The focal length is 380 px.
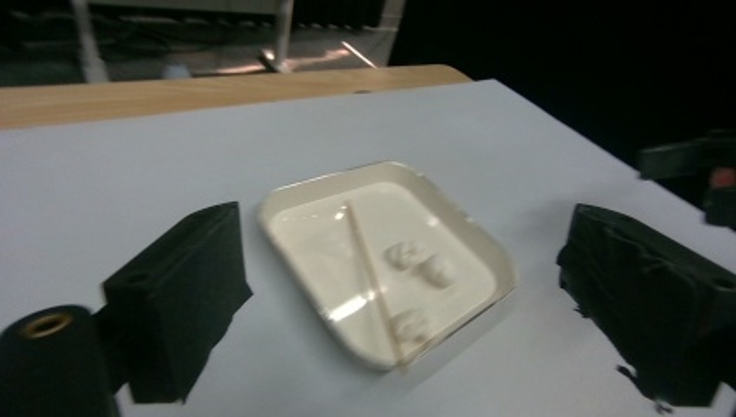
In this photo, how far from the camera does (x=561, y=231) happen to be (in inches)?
13.99

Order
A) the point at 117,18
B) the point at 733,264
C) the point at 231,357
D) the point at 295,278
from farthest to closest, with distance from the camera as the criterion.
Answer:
1. the point at 117,18
2. the point at 733,264
3. the point at 295,278
4. the point at 231,357

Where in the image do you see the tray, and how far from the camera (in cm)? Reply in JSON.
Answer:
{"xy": [473, 238], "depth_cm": 29.7}

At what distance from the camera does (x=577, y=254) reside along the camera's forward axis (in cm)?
8.6

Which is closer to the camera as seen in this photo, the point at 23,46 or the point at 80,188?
the point at 80,188

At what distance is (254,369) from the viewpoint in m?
0.194

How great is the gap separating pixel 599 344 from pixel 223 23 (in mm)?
2011

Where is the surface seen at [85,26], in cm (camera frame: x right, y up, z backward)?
(-97.3, 62.9, -129.4)

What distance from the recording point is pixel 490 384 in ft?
0.730

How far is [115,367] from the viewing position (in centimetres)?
6.2

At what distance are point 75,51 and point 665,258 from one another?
1894 millimetres

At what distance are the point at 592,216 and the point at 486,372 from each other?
17.7 centimetres

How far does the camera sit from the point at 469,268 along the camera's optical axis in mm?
286

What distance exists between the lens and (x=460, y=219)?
0.303m

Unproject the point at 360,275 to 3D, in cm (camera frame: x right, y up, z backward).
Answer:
(-0.4, -4.6, -25.5)

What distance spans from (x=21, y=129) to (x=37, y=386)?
317mm

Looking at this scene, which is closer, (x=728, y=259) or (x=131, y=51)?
(x=728, y=259)

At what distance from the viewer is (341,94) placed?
1.523ft
